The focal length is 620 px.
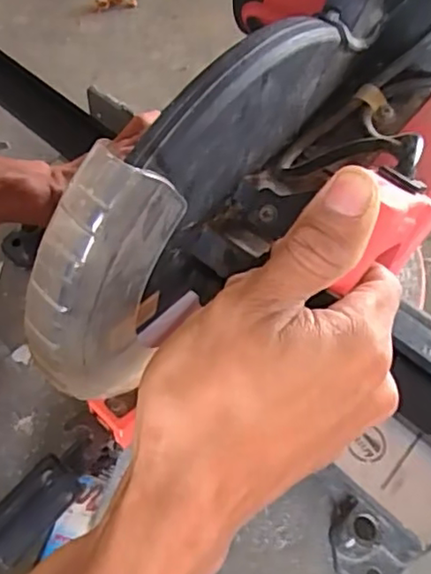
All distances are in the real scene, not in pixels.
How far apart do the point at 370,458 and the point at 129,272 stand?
259 mm

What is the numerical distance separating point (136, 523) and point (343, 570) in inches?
13.14

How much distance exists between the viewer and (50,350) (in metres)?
0.316

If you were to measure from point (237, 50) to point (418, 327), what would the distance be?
26.0cm

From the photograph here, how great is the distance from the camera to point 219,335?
214 mm

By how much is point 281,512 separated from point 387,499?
3.74 inches

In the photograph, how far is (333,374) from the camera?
223 mm

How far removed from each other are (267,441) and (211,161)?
0.489 ft

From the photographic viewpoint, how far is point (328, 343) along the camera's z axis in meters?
0.219

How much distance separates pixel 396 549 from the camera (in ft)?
1.621

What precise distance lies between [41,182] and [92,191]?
22.3cm

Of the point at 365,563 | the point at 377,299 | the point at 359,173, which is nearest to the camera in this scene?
the point at 359,173

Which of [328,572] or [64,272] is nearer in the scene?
[64,272]

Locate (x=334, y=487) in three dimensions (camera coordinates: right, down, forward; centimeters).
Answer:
(8.4, 14.4, 49.5)

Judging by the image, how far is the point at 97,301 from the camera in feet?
0.989

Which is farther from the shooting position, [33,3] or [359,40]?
[33,3]

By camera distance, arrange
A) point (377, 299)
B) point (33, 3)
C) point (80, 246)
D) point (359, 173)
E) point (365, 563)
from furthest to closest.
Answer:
point (33, 3) > point (365, 563) > point (80, 246) > point (377, 299) > point (359, 173)

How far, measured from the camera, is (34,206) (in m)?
0.453

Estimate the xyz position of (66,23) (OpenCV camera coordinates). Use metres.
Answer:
(-0.199, -0.354, 0.770)

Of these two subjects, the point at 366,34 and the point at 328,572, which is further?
the point at 328,572

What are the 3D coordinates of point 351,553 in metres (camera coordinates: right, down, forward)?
(0.096, 0.189, 0.499)

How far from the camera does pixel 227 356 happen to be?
0.211 meters

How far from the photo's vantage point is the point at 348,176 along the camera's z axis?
216 millimetres
